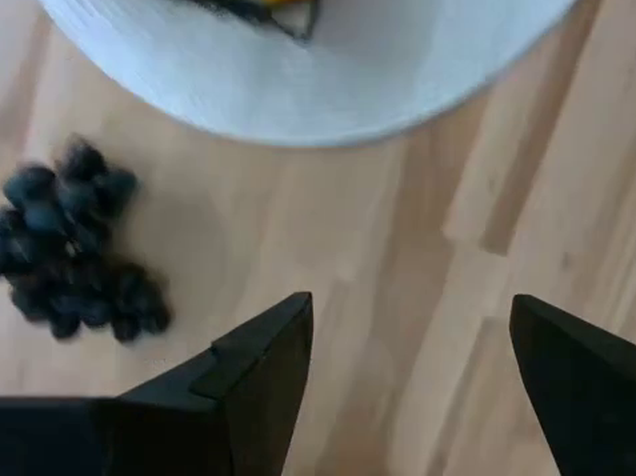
The remaining forward travel before the fingers are even with the grapes located at (x=70, y=243) is 4.6 inches.
To line up with the grapes located at (x=70, y=243), the gripper must shift left.
